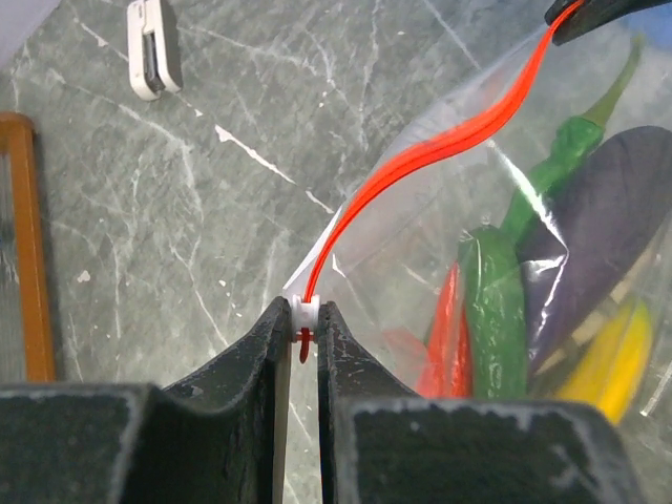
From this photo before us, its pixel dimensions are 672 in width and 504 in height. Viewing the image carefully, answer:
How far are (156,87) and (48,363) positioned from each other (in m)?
0.263

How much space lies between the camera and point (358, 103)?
1.262 ft

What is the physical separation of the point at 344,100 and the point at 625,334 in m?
0.271

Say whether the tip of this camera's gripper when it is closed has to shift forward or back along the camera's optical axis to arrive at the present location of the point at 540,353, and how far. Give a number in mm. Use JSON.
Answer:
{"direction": "forward", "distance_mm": 102}

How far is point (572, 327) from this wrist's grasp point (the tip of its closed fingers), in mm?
184

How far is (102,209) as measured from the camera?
411 millimetres

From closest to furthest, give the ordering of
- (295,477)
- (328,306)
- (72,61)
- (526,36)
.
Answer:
(295,477), (328,306), (526,36), (72,61)

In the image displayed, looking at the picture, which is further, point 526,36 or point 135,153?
point 135,153

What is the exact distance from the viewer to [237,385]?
0.080 meters

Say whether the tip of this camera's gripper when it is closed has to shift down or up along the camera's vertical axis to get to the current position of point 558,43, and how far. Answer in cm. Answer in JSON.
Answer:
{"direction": "up", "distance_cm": 11.0}

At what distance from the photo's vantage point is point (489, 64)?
36.8cm

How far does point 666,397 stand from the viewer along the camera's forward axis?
285mm

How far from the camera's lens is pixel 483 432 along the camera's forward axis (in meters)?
0.032

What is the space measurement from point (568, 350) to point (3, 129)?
0.513m

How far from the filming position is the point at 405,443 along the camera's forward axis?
3.2cm

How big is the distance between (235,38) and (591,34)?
0.307m

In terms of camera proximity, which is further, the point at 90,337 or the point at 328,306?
the point at 90,337

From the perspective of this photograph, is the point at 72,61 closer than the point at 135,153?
No

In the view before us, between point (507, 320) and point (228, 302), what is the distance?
0.214 m

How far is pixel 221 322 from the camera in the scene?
0.359m

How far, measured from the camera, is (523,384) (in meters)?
0.242

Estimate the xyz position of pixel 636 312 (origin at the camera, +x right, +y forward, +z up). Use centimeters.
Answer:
(19.2, 29.0, -3.9)

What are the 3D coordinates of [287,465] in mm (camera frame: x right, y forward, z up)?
(-10, 90, -43)

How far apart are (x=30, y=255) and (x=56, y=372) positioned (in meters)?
0.103

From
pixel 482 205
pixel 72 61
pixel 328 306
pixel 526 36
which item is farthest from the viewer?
pixel 72 61

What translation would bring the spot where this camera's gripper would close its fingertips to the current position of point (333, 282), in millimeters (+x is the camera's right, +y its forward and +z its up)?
(7, 194, -5)

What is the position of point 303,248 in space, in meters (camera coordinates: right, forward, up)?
(-0.026, 0.361, 0.003)
